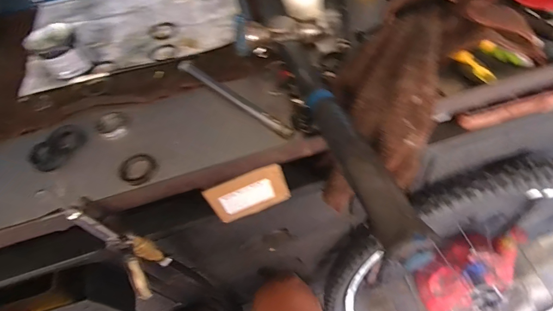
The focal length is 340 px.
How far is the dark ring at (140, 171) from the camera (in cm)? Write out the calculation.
Edges: (118, 169), (157, 169)
Real size ≈ 4.1 cm
Size in pixels = 157 − 118 = 39 px
Distance from the camera = focal length × real size ÷ size in pixels = 340 × 4.1 ÷ 39 = 35.7 cm
